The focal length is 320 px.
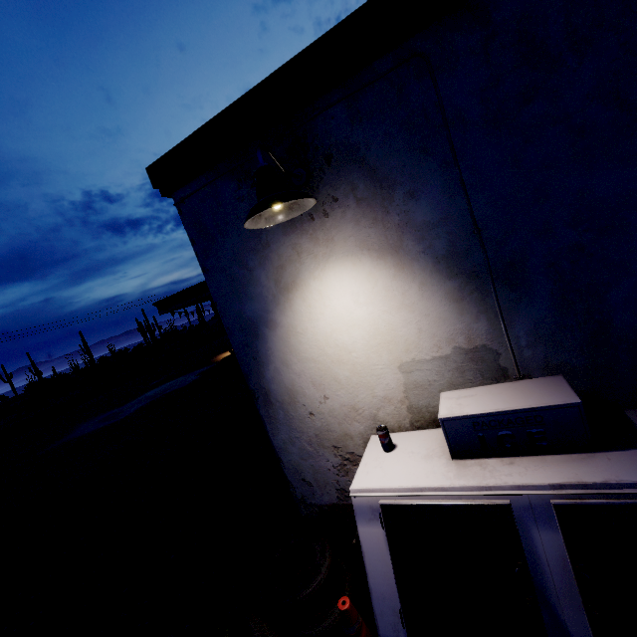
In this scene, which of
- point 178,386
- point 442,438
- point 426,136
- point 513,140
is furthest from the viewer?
point 178,386

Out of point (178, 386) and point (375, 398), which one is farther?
point (178, 386)

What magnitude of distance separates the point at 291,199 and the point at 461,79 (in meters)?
1.22

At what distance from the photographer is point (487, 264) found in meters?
2.00

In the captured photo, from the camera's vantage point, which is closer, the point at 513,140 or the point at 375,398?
the point at 513,140

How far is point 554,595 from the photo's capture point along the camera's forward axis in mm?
1557

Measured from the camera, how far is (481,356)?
2.17 metres

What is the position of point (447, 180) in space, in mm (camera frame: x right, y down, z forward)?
(803, -859, 1984)

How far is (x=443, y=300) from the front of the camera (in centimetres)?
217

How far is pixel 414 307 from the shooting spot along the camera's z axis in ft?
7.40

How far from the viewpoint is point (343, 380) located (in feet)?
8.62

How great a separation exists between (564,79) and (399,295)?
1.43 metres

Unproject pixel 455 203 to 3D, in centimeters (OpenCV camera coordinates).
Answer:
(86, -72, 200)

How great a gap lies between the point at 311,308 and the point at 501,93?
178 cm

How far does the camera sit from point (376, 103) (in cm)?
203

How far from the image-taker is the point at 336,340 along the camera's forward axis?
8.40 feet

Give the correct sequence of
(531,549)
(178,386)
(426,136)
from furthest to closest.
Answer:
1. (178,386)
2. (426,136)
3. (531,549)

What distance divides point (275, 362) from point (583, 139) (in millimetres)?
2528

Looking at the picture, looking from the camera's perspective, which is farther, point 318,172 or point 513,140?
point 318,172

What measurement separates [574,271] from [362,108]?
1633mm

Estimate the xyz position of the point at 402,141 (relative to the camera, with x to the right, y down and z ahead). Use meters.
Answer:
(0.53, -1.12, 2.02)

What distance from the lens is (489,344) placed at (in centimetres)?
213

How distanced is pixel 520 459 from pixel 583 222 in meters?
1.38
